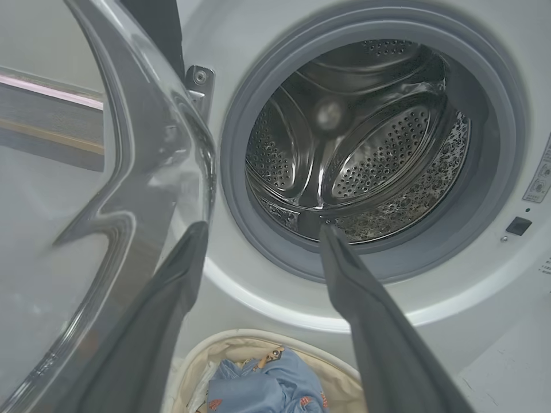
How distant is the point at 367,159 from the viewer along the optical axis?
701 millimetres

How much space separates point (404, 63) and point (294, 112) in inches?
9.79

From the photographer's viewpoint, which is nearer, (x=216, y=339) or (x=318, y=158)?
(x=216, y=339)

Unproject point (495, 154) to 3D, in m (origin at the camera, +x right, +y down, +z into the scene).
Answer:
(0.241, -0.057, 0.307)

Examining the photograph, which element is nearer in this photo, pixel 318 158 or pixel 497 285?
pixel 497 285

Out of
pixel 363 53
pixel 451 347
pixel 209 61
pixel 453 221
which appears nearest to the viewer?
pixel 209 61

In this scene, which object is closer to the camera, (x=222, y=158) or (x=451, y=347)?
(x=222, y=158)

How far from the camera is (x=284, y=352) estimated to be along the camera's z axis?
433 millimetres

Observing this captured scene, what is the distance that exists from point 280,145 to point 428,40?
465 millimetres

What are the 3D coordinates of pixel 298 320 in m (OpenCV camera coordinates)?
(0.035, 0.180, 0.453)

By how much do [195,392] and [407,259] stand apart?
36.6 cm

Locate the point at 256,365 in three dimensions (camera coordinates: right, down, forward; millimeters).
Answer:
(-28, 237, 426)

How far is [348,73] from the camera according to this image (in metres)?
0.596

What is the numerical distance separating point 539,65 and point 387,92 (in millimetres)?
374

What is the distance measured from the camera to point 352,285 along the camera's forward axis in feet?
0.262

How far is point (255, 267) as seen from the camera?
0.424m

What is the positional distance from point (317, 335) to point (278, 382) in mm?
95

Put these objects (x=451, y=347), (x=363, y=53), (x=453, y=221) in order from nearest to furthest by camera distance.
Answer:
(x=453, y=221), (x=451, y=347), (x=363, y=53)

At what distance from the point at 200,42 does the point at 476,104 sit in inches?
11.71

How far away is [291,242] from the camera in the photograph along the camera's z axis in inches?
17.14

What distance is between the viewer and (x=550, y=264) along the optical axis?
0.354m

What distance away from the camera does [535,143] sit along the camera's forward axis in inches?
11.70

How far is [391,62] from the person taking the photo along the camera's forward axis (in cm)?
58.0
